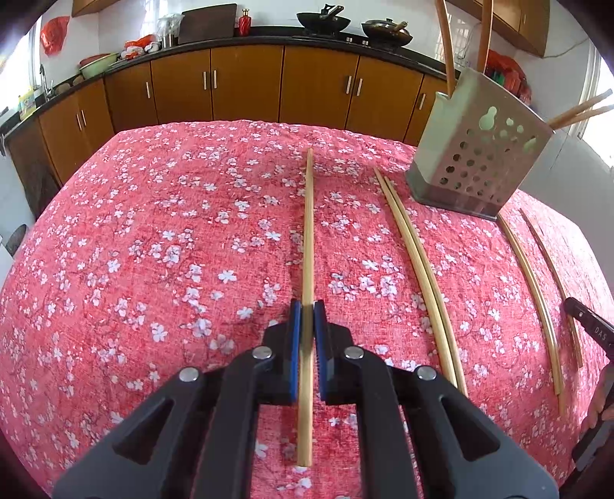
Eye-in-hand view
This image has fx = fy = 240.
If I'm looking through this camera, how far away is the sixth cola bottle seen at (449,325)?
No sixth cola bottle in view, so I can't say.

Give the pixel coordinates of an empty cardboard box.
I can't tell, because I don't see any empty cardboard box.

Say the depth of pixel (162,373).
9.1 centimetres

Do you have the single wooden chopstick in sight? Answer yes or no.
yes

Give a pixel on a perforated metal utensil holder, and its distance along the optical axis in centimetres.
(480,161), 16.0 centimetres

depth from camera for the red floral tablecloth seen at (154,250)
13.6 centimetres

